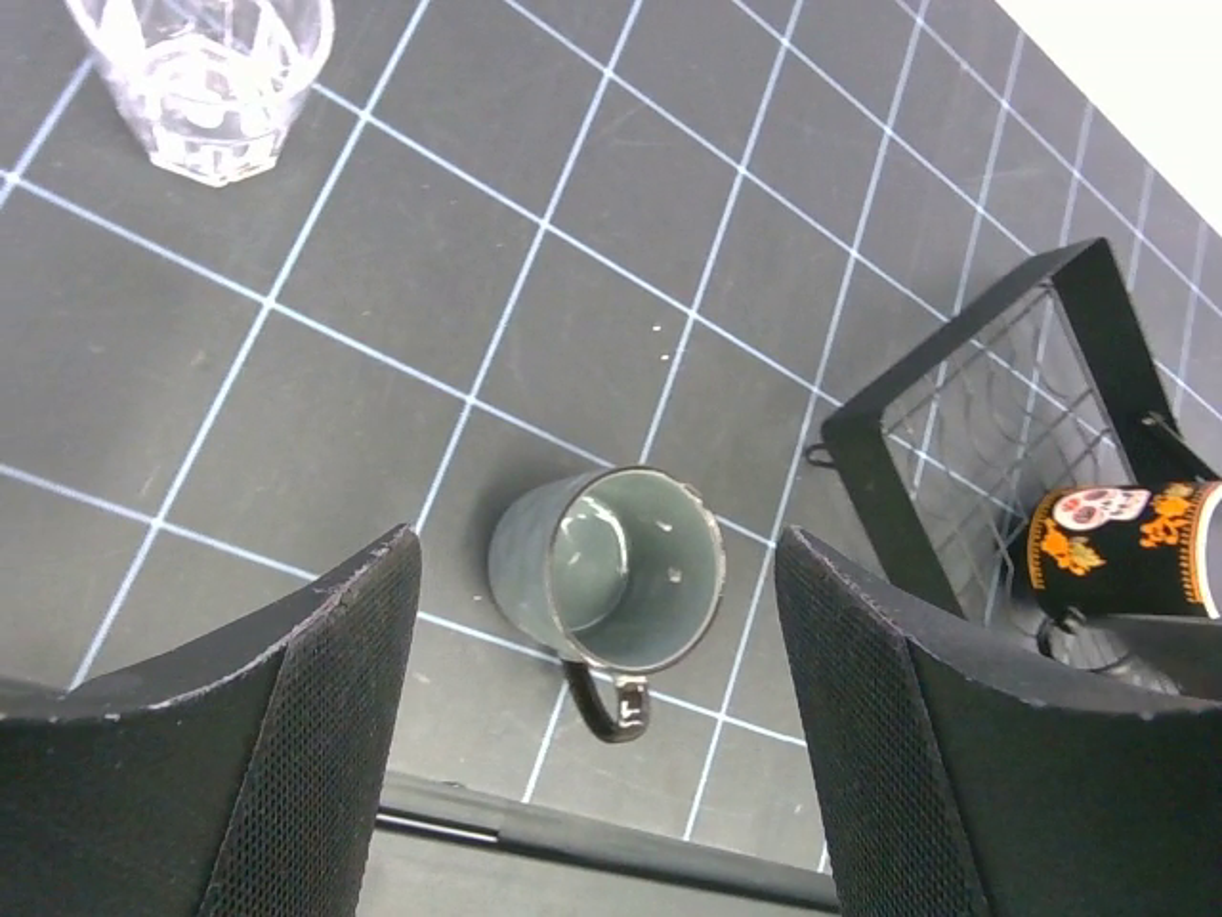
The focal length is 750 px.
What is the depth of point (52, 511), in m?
0.298
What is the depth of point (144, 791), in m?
0.061
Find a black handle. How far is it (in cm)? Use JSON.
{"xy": [631, 721], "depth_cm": 33.0}
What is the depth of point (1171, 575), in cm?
45.9
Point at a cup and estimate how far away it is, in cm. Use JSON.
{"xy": [604, 558], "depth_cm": 41.3}
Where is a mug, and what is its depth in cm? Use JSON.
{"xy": [1104, 549], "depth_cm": 49.7}
